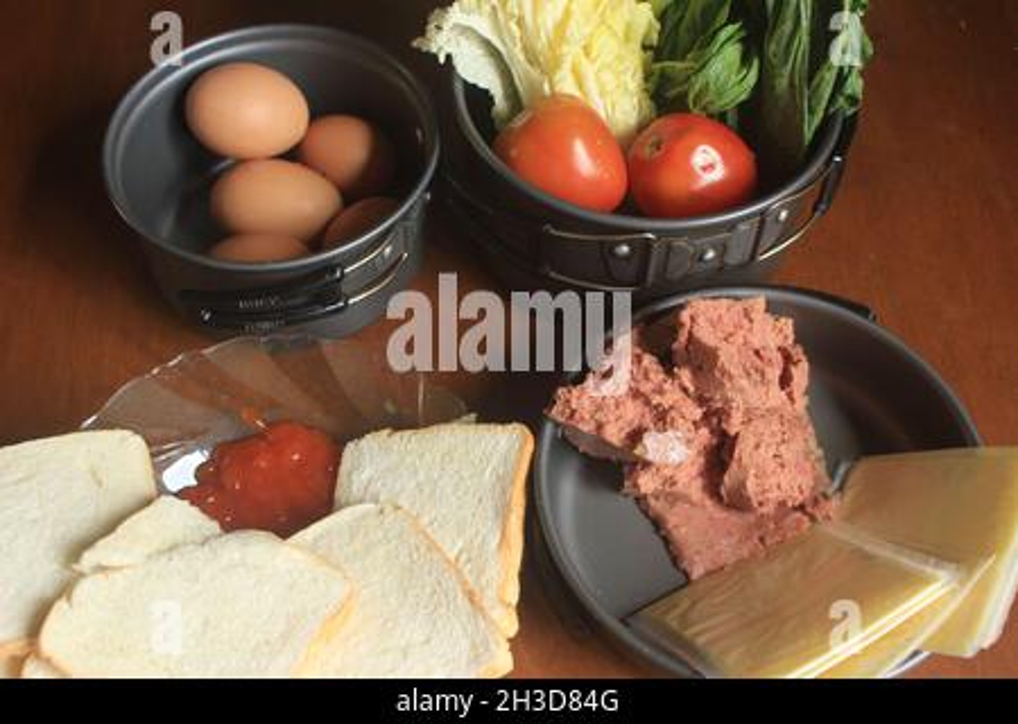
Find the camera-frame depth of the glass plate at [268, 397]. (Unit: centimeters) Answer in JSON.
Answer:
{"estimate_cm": 71.0}
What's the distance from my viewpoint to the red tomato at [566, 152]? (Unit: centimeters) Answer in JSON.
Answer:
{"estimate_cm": 68.7}
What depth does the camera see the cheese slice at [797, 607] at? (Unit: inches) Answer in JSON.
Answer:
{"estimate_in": 25.0}
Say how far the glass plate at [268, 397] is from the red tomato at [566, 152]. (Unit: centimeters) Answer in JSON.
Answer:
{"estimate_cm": 16.0}
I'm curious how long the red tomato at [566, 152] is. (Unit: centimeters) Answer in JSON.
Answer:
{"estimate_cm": 5.3}
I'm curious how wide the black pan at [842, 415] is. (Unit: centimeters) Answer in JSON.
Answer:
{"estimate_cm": 16.9}
